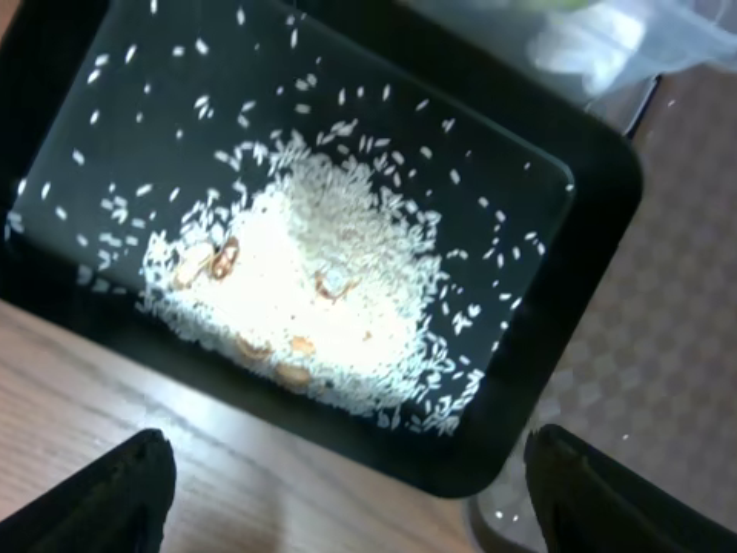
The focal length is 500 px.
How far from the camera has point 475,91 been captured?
244mm

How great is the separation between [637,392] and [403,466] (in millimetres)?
143

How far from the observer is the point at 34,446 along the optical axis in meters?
0.239

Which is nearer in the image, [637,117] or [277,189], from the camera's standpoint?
[277,189]

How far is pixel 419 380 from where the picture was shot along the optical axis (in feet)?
0.863

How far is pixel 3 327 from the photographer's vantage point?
233 millimetres

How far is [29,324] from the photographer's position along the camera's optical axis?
0.235m

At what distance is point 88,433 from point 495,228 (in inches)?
9.14

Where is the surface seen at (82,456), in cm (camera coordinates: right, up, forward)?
(-14.4, -9.1, 24.3)

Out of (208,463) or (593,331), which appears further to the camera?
(593,331)

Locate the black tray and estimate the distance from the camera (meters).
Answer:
(6, 231), 0.227 meters

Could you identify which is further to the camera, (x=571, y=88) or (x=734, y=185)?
(x=734, y=185)

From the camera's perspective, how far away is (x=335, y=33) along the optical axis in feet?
0.796

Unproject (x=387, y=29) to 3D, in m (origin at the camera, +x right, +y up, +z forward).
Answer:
(0.009, 0.113, 0.229)

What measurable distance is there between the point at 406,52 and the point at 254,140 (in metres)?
0.084

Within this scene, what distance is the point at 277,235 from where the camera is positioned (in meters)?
0.244

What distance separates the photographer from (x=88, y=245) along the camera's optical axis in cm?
23.3

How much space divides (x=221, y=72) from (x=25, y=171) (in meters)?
0.103

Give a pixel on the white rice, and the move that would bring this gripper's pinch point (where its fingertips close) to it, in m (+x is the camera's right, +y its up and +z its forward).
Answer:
(298, 292), offset (-0.030, 0.026, 0.151)
